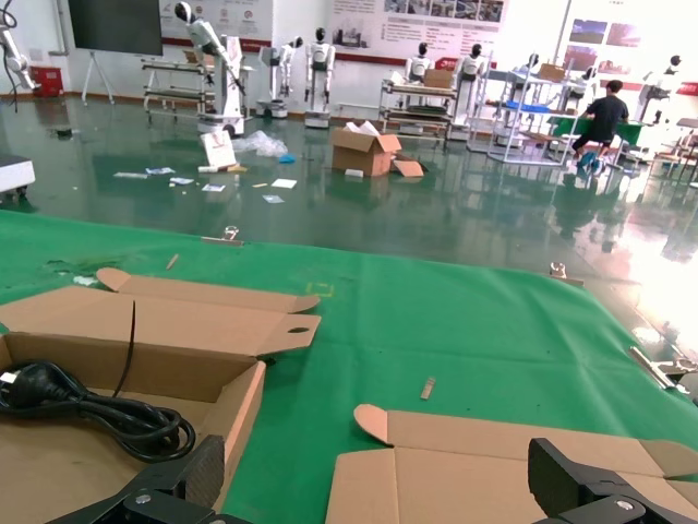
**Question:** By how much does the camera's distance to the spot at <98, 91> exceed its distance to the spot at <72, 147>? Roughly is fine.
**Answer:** About 2.0 m.

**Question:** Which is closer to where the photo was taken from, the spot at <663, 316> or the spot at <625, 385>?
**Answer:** The spot at <625, 385>.

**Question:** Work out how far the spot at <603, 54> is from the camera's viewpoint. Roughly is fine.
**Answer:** About 5.2 m.

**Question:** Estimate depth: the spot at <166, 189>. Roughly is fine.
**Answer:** About 3.2 m.

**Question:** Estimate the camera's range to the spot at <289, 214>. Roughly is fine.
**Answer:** About 3.0 m.

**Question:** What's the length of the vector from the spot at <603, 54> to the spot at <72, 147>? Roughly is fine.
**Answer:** About 6.0 m.

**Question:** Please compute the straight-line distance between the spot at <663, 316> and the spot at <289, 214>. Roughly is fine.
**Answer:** About 2.4 m.

